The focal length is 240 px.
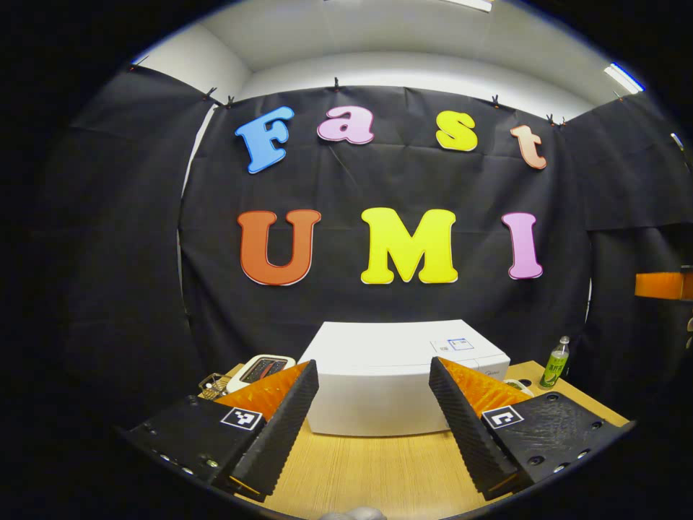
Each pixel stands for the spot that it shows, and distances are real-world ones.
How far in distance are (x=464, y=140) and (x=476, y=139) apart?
68 millimetres

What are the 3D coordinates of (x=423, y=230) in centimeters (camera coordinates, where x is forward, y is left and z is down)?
(76.5, -26.6, -11.7)

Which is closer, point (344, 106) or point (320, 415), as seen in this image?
point (320, 415)

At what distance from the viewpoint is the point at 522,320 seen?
678 millimetres

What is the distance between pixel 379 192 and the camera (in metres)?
0.781

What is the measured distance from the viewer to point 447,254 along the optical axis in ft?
2.480

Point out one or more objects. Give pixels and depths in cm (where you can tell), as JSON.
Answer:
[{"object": "wooden table", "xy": [366, 469]}, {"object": "white microwave oven", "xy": [394, 376], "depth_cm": 32.3}]

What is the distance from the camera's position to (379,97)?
2.534 ft

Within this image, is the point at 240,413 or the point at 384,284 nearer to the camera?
the point at 240,413

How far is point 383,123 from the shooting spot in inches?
30.59

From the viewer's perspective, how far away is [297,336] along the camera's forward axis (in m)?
0.753

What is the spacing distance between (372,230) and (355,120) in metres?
0.531

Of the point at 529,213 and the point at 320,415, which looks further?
the point at 529,213

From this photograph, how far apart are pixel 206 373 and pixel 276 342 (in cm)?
43.1

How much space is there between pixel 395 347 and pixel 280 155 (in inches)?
32.52

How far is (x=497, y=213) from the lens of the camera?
0.743m

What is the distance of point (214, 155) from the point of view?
766 millimetres

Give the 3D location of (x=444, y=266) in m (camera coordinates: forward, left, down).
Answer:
(0.753, -0.340, 0.027)
